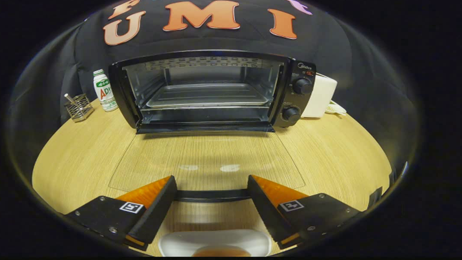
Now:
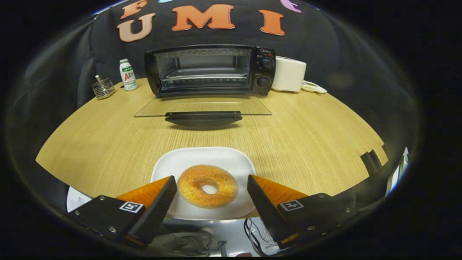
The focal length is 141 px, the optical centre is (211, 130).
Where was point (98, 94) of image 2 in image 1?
[72, 115]
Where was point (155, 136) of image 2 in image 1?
hidden
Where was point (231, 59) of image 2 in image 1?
[239, 69]
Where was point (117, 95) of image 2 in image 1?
[95, 116]
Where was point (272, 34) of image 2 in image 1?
[283, 37]
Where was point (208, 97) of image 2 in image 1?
[211, 134]
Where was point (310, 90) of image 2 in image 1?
[330, 112]
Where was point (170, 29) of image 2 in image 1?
[161, 30]
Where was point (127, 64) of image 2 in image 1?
[102, 77]
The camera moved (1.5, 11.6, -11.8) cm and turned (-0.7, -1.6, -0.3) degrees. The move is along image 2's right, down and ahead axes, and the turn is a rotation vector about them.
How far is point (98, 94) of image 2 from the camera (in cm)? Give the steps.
Match in image 1: (72, 115)
Lens distortion: too large to triangulate
Depth: about 46.9 cm
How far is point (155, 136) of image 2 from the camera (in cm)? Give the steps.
Match in image 1: hidden, so can't triangulate
Depth: about 27.1 cm
